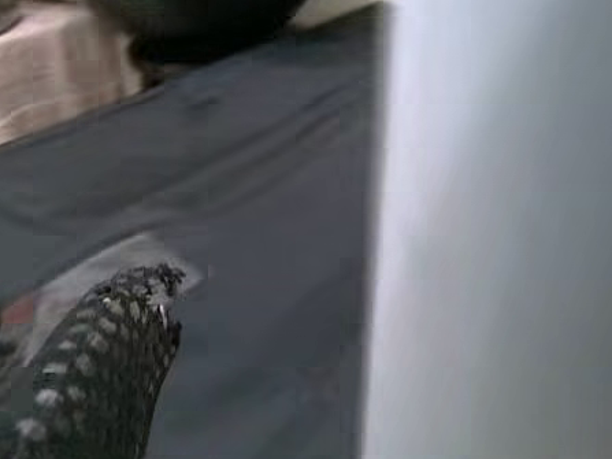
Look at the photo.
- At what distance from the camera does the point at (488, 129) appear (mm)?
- I'd say 66 millimetres.
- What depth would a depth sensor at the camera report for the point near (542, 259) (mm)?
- Around 51 millimetres.
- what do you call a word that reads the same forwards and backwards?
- a palindrome
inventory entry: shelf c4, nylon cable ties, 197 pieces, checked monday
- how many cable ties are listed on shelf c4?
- there are 197 pieces listed.
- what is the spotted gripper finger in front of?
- a pale patch on the dark surface
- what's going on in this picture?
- it's a blurry close-up of a dark grey surface with a black, pale-spotted gripper finger at the lower left and a big pale panel filling the right side.
